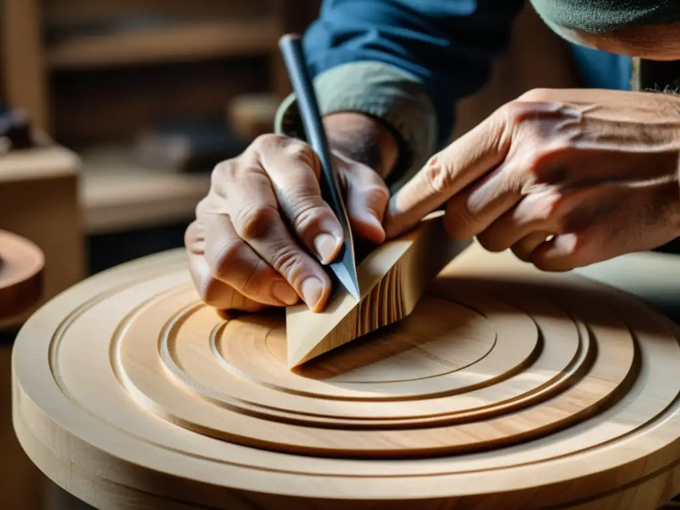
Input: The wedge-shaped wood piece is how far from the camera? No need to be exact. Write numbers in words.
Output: Seven hundred twenty-nine millimetres.
